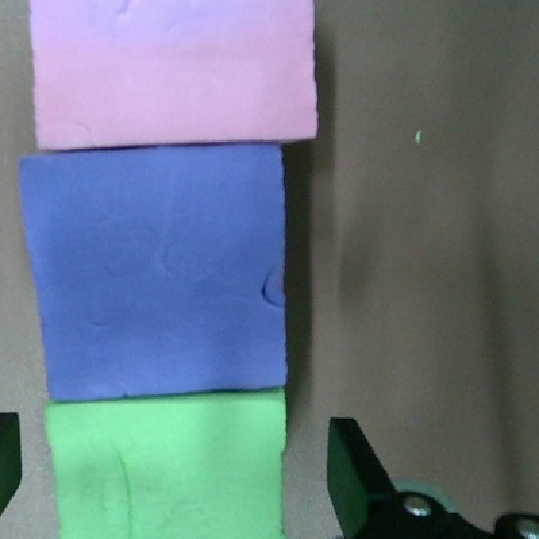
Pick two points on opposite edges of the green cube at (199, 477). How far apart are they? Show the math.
Physical size ≈ 5.5 cm
Endpoints: (55, 479), (282, 477)
Size in the image = √((282 − 55)² + (479 − 477)²) = 227 px
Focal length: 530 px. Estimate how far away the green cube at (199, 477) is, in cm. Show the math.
Depth = focal length × physical size ÷ size in the image = 530 × 5.5 ÷ 227 = 12.8 cm
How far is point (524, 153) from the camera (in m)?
0.17
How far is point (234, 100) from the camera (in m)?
0.11
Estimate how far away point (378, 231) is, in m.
0.18
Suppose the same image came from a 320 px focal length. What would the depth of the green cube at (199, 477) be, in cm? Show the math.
Depth = focal length × physical size ÷ size in the image = 320 × 5.5 ÷ 227 = 7.8 cm
